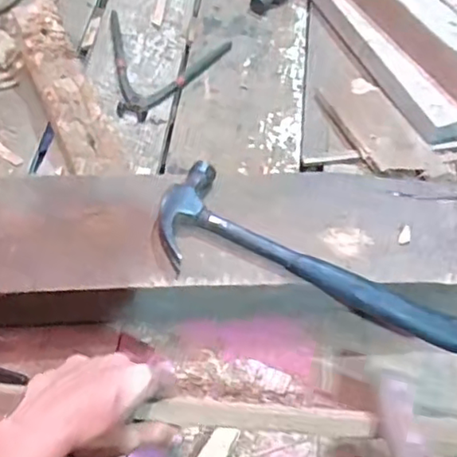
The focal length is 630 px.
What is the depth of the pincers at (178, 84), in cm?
89.6
